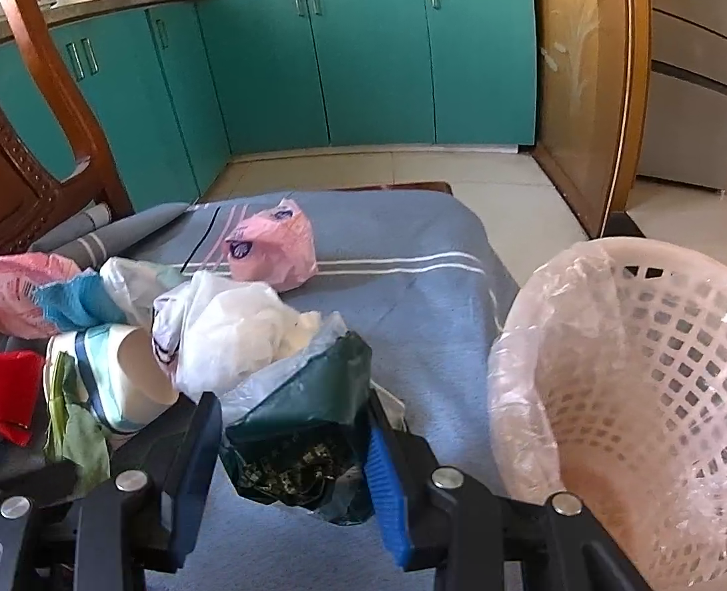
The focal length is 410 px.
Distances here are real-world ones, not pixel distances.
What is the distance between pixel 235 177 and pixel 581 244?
4.925 feet

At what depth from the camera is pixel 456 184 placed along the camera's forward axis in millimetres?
1381

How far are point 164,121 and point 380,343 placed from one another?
1.167 m

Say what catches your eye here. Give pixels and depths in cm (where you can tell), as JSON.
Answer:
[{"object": "small pink bag", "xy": [273, 252], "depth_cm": 28.3}, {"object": "white lined basket", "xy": [698, 399]}, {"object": "blue chair cushion", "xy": [418, 292], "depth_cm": 29.6}, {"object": "dark green crumpled bag", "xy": [297, 425], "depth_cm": 10.0}]

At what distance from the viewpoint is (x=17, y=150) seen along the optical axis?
0.910 ft

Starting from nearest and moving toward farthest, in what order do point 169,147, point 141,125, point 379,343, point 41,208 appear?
point 379,343
point 41,208
point 141,125
point 169,147

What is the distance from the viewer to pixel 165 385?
0.663ft

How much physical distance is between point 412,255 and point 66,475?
11.08 inches

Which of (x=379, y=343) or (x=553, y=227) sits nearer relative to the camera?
(x=379, y=343)

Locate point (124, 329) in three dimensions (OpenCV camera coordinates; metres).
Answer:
(-0.131, 0.019, 0.198)

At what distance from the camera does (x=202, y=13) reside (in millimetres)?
1195

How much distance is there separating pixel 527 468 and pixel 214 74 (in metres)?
1.666

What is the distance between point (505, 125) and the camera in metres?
1.483

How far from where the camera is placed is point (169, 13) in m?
1.014

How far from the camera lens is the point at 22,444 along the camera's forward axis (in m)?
0.190

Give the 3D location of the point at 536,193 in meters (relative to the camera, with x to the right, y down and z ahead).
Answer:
(0.614, -0.347, 1.316)

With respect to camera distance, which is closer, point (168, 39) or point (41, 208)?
point (41, 208)

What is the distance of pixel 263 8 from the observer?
3.942 ft
